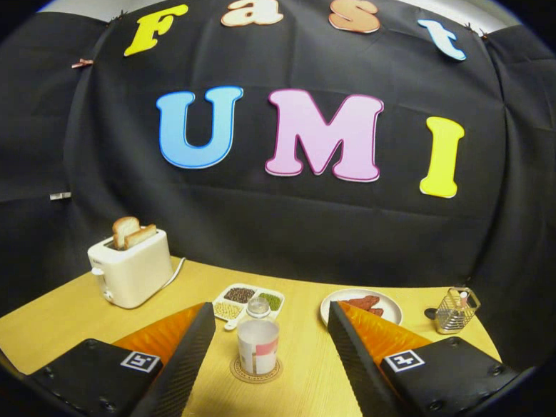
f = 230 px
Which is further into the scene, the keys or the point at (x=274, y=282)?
No keys in view, so I can't say.

